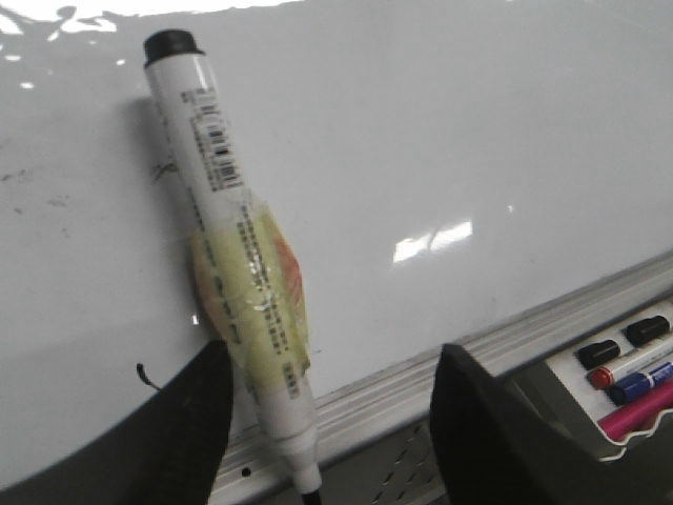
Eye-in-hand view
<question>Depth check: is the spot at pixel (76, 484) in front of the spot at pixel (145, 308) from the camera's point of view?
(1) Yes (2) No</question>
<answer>1</answer>
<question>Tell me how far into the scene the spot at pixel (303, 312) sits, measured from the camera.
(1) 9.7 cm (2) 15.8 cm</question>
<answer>2</answer>
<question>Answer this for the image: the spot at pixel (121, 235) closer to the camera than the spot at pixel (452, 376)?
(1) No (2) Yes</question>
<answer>1</answer>
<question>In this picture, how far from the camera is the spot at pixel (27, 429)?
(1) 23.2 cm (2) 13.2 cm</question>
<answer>2</answer>
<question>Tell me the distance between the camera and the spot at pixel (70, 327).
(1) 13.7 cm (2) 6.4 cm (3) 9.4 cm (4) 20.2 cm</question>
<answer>1</answer>
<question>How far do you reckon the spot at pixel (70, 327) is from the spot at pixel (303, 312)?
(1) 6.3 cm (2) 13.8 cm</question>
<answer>1</answer>
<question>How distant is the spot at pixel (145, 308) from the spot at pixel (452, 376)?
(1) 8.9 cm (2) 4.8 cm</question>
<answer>1</answer>
